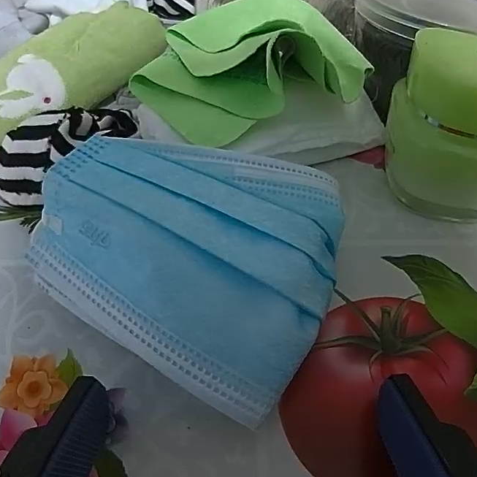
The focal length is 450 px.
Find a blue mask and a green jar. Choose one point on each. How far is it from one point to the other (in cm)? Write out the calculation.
Blue mask: at (193, 258), depth ≈ 11.0 cm
Green jar: at (459, 128), depth ≈ 12.9 cm
Difference across the image ≈ 9.3 cm
Depth difference = 12.9 − 11.0 = 1.9 cm
Distance = √(difference across the image² + depth difference²) = √(9.3² + 1.9²) = 9.5 cm
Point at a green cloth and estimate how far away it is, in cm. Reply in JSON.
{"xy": [247, 69], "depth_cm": 16.0}
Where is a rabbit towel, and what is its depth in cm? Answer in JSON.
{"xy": [66, 72], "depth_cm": 18.8}
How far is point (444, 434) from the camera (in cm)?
8.4
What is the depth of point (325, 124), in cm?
17.3
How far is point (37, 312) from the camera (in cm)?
14.1
